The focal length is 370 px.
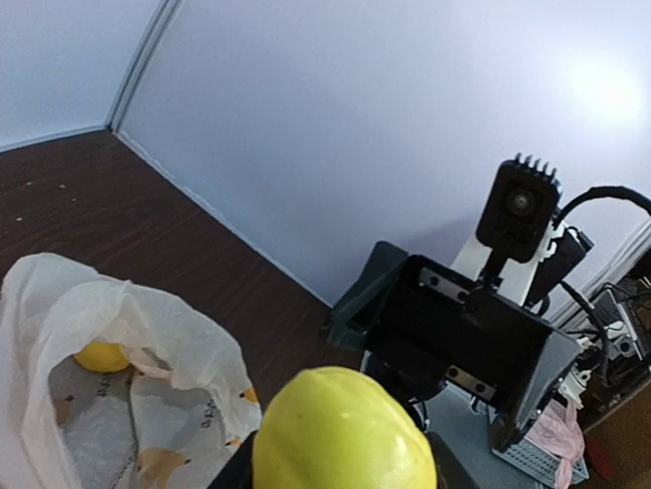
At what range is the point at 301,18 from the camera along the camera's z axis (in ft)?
1.933

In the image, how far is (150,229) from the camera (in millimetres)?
561

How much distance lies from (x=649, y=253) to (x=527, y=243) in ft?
2.121

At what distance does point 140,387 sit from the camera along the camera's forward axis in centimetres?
34.4

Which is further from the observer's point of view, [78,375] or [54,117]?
[54,117]

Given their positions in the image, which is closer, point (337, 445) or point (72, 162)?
point (337, 445)

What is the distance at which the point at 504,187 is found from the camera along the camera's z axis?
176mm

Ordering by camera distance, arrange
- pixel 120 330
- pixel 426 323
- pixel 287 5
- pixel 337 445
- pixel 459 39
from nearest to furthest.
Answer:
pixel 337 445 < pixel 426 323 < pixel 120 330 < pixel 459 39 < pixel 287 5

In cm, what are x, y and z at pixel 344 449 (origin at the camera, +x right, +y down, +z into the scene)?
(0.3, 3.6, 5.9)

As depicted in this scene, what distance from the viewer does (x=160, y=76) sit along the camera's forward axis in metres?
0.688

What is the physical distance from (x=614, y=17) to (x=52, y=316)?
869 millimetres

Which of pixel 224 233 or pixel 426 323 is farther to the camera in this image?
pixel 224 233

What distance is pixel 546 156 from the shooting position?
0.566m

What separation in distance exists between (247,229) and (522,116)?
22.30 inches

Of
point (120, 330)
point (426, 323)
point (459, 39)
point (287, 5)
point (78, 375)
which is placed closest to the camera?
point (426, 323)

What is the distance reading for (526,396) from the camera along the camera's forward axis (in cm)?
12.9

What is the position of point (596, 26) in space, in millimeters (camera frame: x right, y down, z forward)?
(467, -389, 459)

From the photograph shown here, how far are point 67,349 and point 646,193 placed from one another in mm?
865

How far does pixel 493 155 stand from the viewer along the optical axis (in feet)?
1.938

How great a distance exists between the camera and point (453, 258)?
671 millimetres

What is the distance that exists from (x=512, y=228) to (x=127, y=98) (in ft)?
2.683

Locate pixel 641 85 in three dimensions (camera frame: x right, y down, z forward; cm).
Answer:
(56.7, -29.7, 46.6)

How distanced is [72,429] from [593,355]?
1.398 metres
